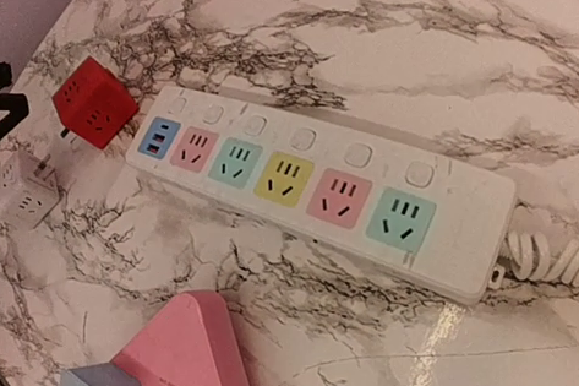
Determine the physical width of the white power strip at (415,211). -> The white power strip at (415,211) is approximately 77mm in width.
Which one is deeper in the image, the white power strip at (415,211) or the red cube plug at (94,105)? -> From the camera's viewpoint, the farther of the red cube plug at (94,105) and the white power strip at (415,211) is the red cube plug.
